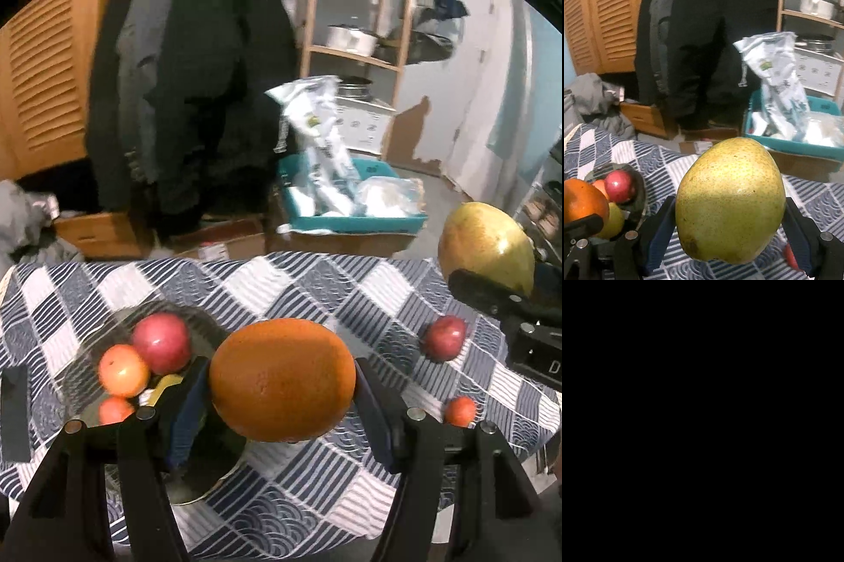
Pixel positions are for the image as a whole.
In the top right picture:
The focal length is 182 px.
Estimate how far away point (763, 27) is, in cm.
52.2
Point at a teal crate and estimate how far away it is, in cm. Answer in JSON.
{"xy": [818, 149], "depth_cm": 49.1}
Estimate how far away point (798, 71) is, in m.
0.631
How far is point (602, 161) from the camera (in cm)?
42.5
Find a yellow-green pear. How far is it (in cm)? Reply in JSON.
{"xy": [731, 202], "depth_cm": 8.0}
